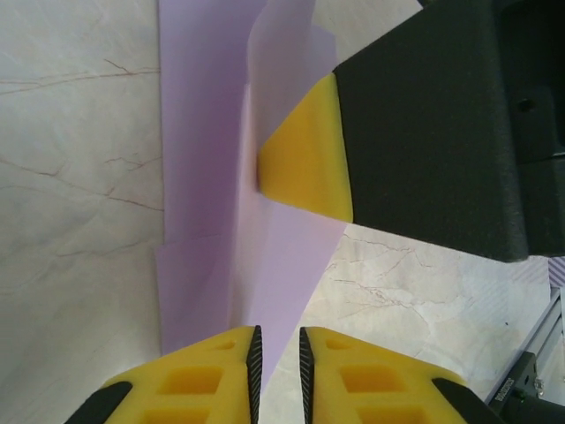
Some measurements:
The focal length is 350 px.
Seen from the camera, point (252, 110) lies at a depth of 0.14 metres.
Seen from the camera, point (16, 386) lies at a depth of 0.09 metres.
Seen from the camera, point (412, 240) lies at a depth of 0.23 metres.
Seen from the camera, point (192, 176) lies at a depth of 0.12 metres.
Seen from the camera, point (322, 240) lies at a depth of 0.17 metres.
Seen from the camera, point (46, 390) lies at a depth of 0.09 metres.
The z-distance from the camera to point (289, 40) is 0.16 metres.
